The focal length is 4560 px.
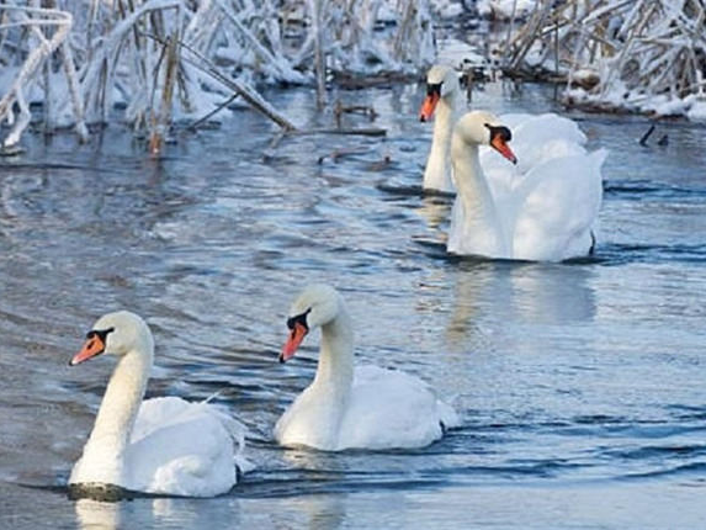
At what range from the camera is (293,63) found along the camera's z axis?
1805 inches

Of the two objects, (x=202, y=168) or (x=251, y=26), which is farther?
(x=251, y=26)

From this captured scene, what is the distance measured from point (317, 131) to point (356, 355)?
15.1 metres

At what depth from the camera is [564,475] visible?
1612 cm

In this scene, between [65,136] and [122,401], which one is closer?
[122,401]

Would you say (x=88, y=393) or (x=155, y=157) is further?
(x=155, y=157)

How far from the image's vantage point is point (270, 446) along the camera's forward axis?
17.0 m

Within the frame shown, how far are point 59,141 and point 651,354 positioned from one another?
1457 cm

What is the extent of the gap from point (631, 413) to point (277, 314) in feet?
13.6

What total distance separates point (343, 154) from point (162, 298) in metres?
11.3

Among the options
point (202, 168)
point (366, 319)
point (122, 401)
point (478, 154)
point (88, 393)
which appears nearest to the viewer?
point (122, 401)

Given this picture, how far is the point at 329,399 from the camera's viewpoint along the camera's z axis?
16.9 m

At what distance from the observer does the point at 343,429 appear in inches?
669

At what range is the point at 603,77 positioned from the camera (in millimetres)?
42334

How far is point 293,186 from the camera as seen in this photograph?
3075 cm

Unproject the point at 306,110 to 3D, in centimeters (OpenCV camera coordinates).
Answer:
(-41, -136, 4006)

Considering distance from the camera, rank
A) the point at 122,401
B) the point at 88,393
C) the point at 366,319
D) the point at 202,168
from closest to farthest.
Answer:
1. the point at 122,401
2. the point at 88,393
3. the point at 366,319
4. the point at 202,168

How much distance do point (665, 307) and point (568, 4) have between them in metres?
20.2

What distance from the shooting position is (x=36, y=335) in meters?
20.4

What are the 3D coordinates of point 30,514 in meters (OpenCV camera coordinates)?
(-1.04, 0.80, 14.69)

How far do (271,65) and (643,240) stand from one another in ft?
53.0

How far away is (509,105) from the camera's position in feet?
137

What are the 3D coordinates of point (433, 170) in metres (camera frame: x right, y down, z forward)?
(0.55, -0.65, 31.35)
